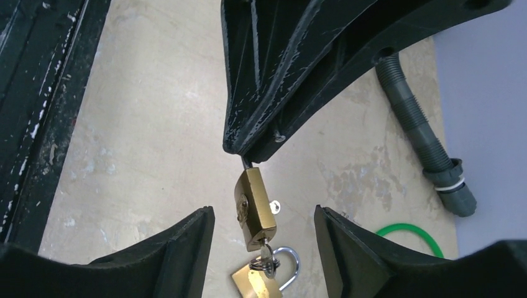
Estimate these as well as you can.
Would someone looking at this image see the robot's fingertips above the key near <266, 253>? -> yes
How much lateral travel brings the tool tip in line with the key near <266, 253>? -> 0.1 cm right
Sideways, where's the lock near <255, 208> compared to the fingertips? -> 0.4 cm left
